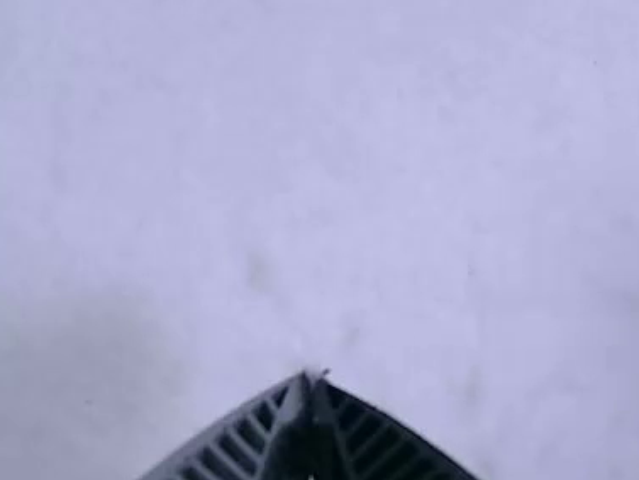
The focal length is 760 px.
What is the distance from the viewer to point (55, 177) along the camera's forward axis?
0.524ft

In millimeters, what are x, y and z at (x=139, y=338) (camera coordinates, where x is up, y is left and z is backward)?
(-20, 36, -154)

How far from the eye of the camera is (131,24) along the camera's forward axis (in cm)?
17.1

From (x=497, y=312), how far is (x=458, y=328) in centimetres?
1.0

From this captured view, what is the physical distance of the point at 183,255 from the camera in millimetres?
160

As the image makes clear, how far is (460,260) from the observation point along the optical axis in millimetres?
172

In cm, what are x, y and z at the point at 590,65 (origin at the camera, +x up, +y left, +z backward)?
(4.4, -6.8, -19.1)

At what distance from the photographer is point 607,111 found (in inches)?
7.44

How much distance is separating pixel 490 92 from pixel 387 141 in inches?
1.18

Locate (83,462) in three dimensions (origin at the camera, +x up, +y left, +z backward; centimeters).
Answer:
(-4.2, 4.5, -14.7)

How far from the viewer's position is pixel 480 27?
7.39 inches

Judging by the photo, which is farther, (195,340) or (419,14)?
(419,14)

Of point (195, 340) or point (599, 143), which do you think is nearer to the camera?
point (195, 340)

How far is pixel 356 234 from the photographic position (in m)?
0.169

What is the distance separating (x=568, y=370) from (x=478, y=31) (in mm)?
84

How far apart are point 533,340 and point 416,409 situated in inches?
1.26

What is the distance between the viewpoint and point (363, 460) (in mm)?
106

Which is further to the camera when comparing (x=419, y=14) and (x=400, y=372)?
(x=419, y=14)

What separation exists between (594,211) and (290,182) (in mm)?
74

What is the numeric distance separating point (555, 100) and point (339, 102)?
0.054 meters

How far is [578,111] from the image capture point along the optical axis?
0.187m
